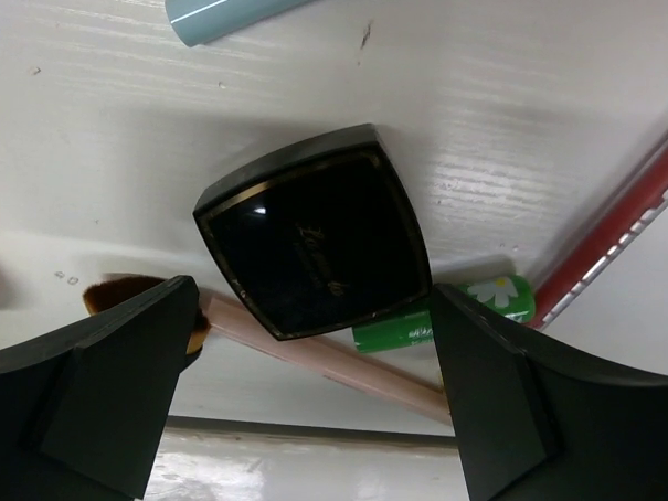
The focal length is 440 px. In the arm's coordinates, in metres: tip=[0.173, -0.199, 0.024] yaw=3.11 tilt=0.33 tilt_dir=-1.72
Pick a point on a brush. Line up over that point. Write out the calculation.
Brush: pixel (328, 359)
Spot straight below the gripper: (310, 288)
Offset right in the picture ≈ 0.007 m
Offset up in the picture ≈ -0.045 m
Picture right, in the arm's axes = (cos(yaw), sin(yaw)) = (cos(3.11), sin(3.11)) = (-1.000, 0.032)
Picture up, in the arm's axes = (-sin(yaw), cos(yaw)) = (-0.032, -1.000)
Move = offset right × picture right + offset up × picture up = 0.007 × (-1.000, 0.032) + (-0.045) × (-0.032, -1.000) = (-0.006, 0.045) m
Goal = tip + move = (0.173, -0.199) + (-0.006, 0.045) = (0.167, -0.154) m
Length of the move = √((-0.006)² + 0.045²) = 0.045 m
Lined up to begin with (within 0.02 m)? 0.045 ≥ 0.02, so no
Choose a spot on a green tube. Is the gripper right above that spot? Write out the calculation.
Green tube: pixel (407, 329)
Spot straight below the gripper: (310, 288)
Offset right in the picture ≈ 0.037 m
Offset up in the picture ≈ -0.020 m
Picture right, in the arm's axes = (cos(yaw), sin(yaw)) = (cos(3.11), sin(3.11)) = (-1.000, 0.032)
Picture up, in the arm's axes = (-sin(yaw), cos(yaw)) = (-0.032, -1.000)
Move = offset right × picture right + offset up × picture up = 0.037 × (-1.000, 0.032) + (-0.020) × (-0.032, -1.000) = (-0.036, 0.021) m
Goal = tip + move = (0.173, -0.199) + (-0.036, 0.021) = (0.137, -0.178) m
Length of the move = √((-0.036)² + 0.021²) = 0.042 m
Lined up (within 0.02 m)? 0.042 ≥ 0.02, so no
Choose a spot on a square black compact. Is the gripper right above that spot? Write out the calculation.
Square black compact: pixel (317, 247)
Spot straight below the gripper: (310, 288)
Offset right in the picture ≈ 0.002 m
Offset up in the picture ≈ 0.018 m
Picture right, in the arm's axes = (cos(yaw), sin(yaw)) = (cos(3.11), sin(3.11)) = (-1.000, 0.032)
Picture up, in the arm's axes = (-sin(yaw), cos(yaw)) = (-0.032, -1.000)
Move = offset right × picture right + offset up × picture up = 0.002 × (-1.000, 0.032) + 0.018 × (-0.032, -1.000) = (-0.003, -0.018) m
Goal = tip + move = (0.173, -0.199) + (-0.003, -0.018) = (0.170, -0.217) m
Length of the move = √((-0.003)² + (-0.018)²) = 0.018 m
Lined up (within 0.02 m)? 0.018 < 0.02, so yes
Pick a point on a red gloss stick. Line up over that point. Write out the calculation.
Red gloss stick: pixel (615, 236)
Spot straight below the gripper: (310, 288)
Offset right in the picture ≈ 0.106 m
Offset up in the picture ≈ 0.017 m
Picture right, in the arm's axes = (cos(yaw), sin(yaw)) = (cos(3.11), sin(3.11)) = (-1.000, 0.032)
Picture up, in the arm's axes = (-sin(yaw), cos(yaw)) = (-0.032, -1.000)
Move = offset right × picture right + offset up × picture up = 0.106 × (-1.000, 0.032) + 0.017 × (-0.032, -1.000) = (-0.107, -0.014) m
Goal = tip + move = (0.173, -0.199) + (-0.107, -0.014) = (0.066, -0.213) m
Length of the move = √((-0.107)² + (-0.014)²) = 0.108 m
Lined up to begin with (within 0.02 m)? 0.108 ≥ 0.02, so no
